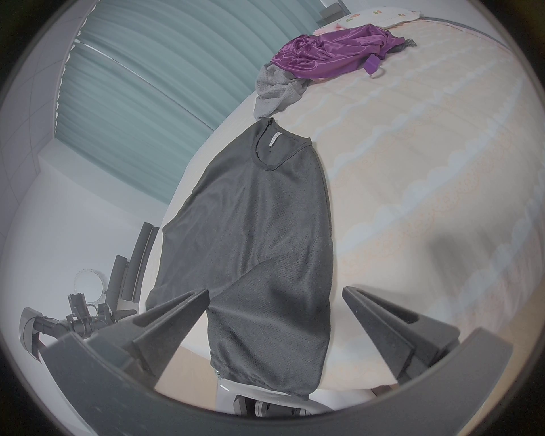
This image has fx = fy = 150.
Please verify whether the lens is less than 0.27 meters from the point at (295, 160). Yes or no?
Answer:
yes
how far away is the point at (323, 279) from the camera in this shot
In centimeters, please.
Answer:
10.4 centimeters
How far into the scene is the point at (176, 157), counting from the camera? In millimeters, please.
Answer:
1614 millimeters
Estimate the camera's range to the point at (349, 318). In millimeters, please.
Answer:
81 millimeters
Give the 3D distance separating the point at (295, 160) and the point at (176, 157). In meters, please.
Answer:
2.040 meters
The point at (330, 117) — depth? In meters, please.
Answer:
0.186 meters
